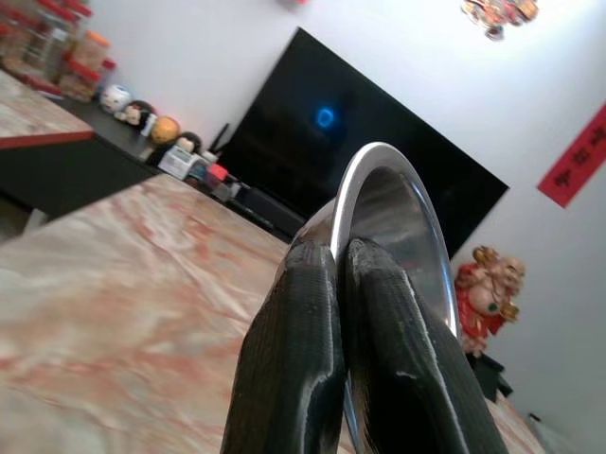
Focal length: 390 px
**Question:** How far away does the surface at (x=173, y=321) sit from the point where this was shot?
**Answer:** 14.9 in from the camera.

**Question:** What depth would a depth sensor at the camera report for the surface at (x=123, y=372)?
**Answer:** Close to 11.4 in.

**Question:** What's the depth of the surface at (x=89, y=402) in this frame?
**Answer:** It's roughly 9.9 in from the lens.

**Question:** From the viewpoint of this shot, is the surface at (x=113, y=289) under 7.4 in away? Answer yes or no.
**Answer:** no

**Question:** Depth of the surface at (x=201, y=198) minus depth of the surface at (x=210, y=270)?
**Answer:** Approximately 10.0 in.

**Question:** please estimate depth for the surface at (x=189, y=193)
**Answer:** I'd say 29.7 in.

